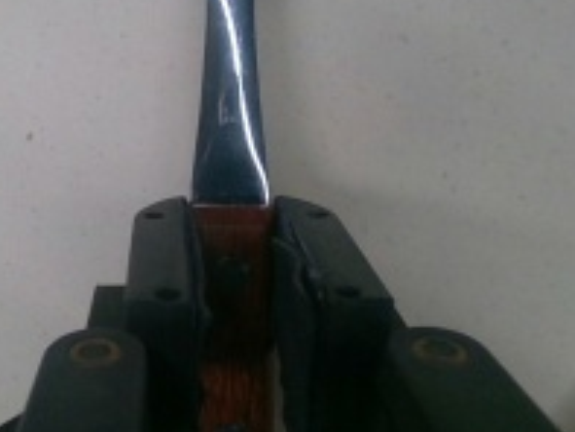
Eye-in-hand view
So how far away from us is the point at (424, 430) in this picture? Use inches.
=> 2.5 inches
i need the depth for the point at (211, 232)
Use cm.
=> 9.3 centimeters
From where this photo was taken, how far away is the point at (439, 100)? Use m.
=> 0.116 meters
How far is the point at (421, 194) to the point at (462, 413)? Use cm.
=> 6.0 centimeters
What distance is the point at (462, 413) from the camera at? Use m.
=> 0.064 meters
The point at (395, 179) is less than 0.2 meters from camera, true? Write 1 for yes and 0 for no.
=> 1
